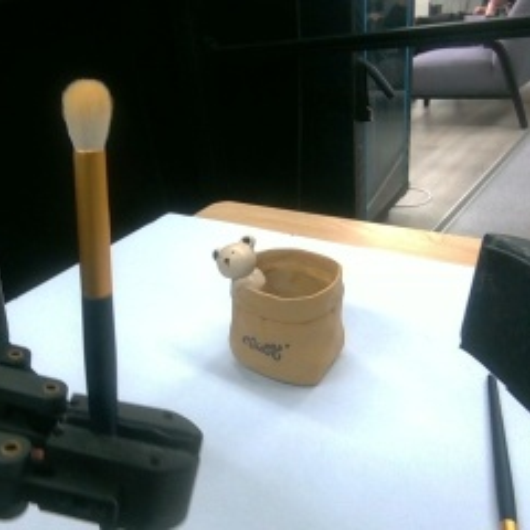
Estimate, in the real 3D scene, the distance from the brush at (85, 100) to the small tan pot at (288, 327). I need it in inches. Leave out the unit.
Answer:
9.7
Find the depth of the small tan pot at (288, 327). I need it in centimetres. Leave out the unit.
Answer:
31.8
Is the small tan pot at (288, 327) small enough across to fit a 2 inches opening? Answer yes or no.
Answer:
no
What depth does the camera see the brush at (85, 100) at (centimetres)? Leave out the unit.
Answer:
9.9
